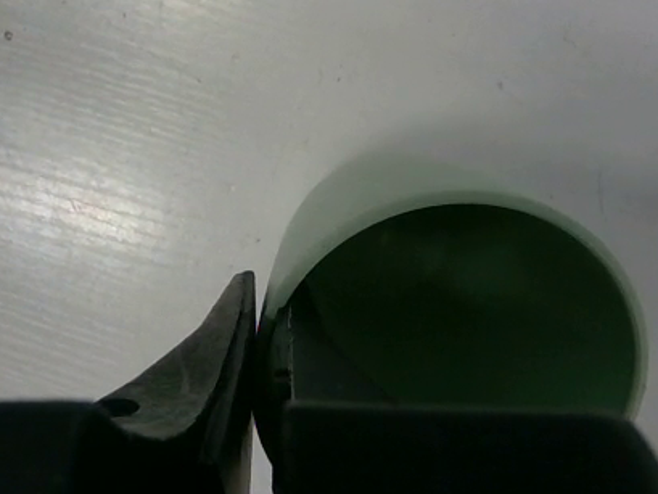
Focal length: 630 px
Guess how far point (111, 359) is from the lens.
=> 234 millimetres.
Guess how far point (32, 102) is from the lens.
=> 208 millimetres.
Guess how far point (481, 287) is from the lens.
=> 192 millimetres.
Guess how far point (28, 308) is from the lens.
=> 227 millimetres.
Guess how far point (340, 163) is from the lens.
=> 220 millimetres.
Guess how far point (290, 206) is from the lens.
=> 223 millimetres.
